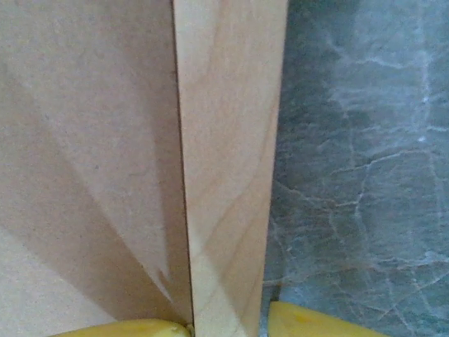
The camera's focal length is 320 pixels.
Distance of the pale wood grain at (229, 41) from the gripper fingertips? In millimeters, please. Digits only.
73
